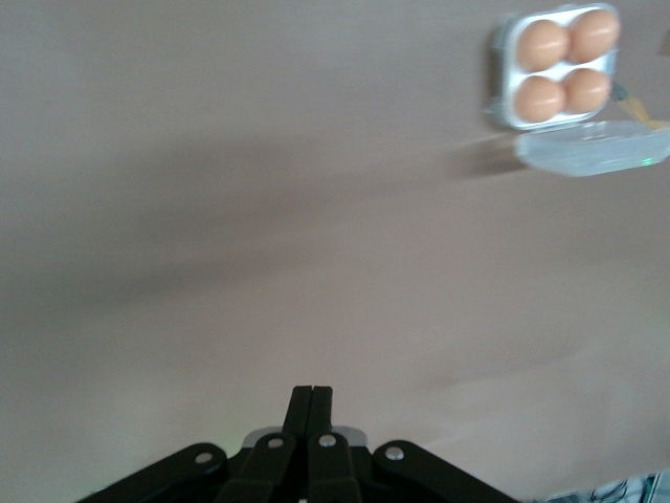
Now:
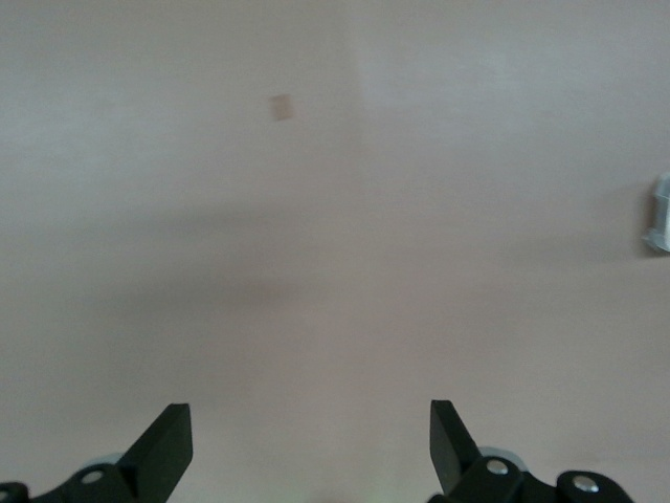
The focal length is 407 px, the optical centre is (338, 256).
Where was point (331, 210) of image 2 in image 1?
[31, 100]
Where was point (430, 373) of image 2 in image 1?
[241, 312]
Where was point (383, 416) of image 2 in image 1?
[196, 369]
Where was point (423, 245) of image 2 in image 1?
[187, 145]
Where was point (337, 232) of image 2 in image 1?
[54, 134]
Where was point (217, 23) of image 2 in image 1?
out of view
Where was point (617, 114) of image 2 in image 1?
out of view
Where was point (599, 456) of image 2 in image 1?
[455, 377]
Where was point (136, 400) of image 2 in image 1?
out of view
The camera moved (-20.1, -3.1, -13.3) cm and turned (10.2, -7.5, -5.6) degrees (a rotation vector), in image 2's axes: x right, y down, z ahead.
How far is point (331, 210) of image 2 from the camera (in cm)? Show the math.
Match in image 1: (31, 100)
Lens distortion: small
With the camera's turn undone = (31, 100) rotated by (-10.2, 7.5, 5.6) degrees = (131, 165)
Parallax in x = 131 − 331 = -200 px
Pixels from centre = 131 − 338 = -207 px
Depth = (focal length × move right − pixels from centre × move ahead) / parallax = (407 × (-20.1) − (-207) × (-13.3)) / (-200) = (-8180.7 − 2753.1) / (-200) = -10933.8 / (-200) = 54.7 cm
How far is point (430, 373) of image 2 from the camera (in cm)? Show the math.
Match in image 1: (241, 312)
Lens distortion: small
With the camera's turn undone = (241, 312) rotated by (-10.2, 7.5, 5.6) degrees = (285, 379)
Parallax in x = 285 − 430 = -145 px
Pixels from centre = 285 − 338 = -53 px
Depth = (focal length × move right − pixels from centre × move ahead) / parallax = (407 × (-20.1) − (-53) × (-13.3)) / (-145) = (-8180.7 − 704.9) / (-145) = -8885.6 / (-145) = 61.3 cm
